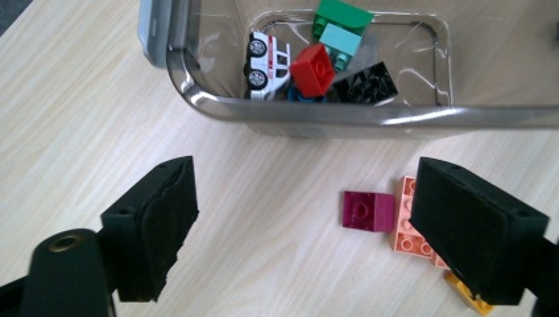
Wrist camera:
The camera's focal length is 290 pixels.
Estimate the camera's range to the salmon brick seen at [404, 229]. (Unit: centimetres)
23.8cm.
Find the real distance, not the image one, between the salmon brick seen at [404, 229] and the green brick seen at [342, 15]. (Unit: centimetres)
18.8cm.
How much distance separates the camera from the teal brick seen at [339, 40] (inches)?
9.5in.
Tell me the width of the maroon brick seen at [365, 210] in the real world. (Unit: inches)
1.6in.
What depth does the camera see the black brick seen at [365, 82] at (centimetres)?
24.2cm.
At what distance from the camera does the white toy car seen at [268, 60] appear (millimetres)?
233mm.
